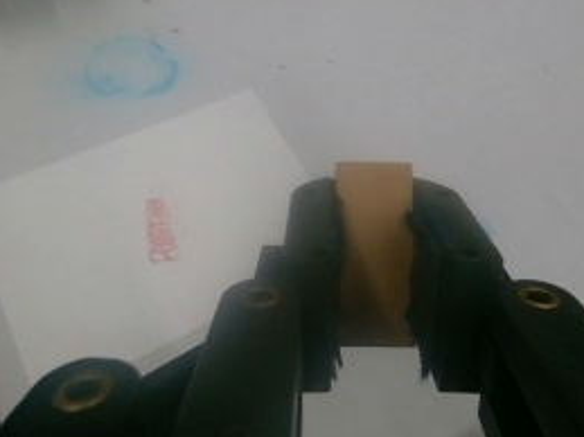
**Question:** Between the surface at (219,348) and the small block at (373,246), which is further from where the shot was taken?
**Answer:** small block at (373,246)

**Question:** Between the surface at (341,14) and the surface at (206,217), which is further from where the shot was taken?
**Answer:** surface at (341,14)

**Question:** Between the surface at (174,339) and the surface at (384,210), which is further from where the shot was taken?
**Answer:** surface at (174,339)

**Question:** Between the surface at (393,334) and the surface at (576,422), which is further from where the shot was taken?
**Answer:** surface at (393,334)

**Question:** Say how far the small block at (373,246) is from the surface at (219,348). I need it in cm. Number only.
**Answer:** 4.2

